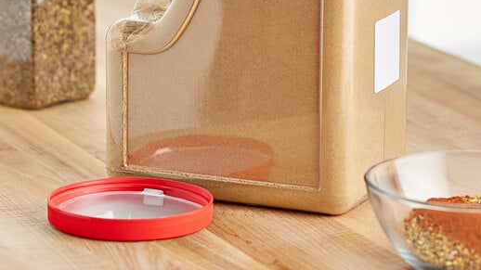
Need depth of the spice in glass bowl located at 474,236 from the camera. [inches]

40.3 inches.

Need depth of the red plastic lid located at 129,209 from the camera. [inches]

44.6 inches.

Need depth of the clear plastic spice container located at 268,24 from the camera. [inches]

44.8 inches.

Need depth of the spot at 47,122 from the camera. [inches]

52.8 inches.

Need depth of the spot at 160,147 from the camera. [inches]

46.6 inches.

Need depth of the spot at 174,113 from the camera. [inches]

46.2 inches.

